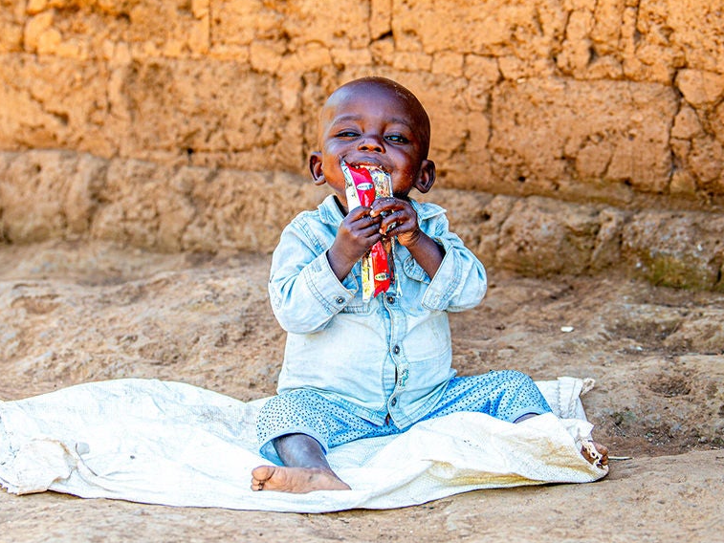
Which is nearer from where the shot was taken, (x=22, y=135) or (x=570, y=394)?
(x=570, y=394)

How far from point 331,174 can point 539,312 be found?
47.8 inches

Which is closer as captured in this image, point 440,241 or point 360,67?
point 440,241

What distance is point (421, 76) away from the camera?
4025mm

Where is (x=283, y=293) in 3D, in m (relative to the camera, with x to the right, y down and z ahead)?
(-0.21, 0.06, 2.81)

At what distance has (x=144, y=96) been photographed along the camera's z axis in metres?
4.58

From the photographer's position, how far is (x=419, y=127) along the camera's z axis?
292cm

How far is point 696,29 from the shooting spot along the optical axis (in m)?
3.54

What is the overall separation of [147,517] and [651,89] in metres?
2.31

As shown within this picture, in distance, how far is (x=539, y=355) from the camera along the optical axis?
347 cm

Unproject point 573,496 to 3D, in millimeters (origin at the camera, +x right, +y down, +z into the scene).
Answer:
(484, 516, 2443)

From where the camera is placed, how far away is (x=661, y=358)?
3302mm

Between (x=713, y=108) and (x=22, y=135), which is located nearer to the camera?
(x=713, y=108)

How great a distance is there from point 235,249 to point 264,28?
92 centimetres

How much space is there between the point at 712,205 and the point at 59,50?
9.19ft

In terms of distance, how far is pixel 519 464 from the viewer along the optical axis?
2524 mm

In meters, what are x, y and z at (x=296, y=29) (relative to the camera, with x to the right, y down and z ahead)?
(-0.26, -0.96, 4.22)

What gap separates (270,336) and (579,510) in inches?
62.3

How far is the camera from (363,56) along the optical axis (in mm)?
4116

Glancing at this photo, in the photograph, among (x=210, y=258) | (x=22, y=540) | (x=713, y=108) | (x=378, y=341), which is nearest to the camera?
(x=22, y=540)

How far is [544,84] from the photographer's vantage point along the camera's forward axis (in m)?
3.85

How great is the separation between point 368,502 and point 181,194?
2.39 metres

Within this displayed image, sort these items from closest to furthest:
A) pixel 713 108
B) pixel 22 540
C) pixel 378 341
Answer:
pixel 22 540, pixel 378 341, pixel 713 108
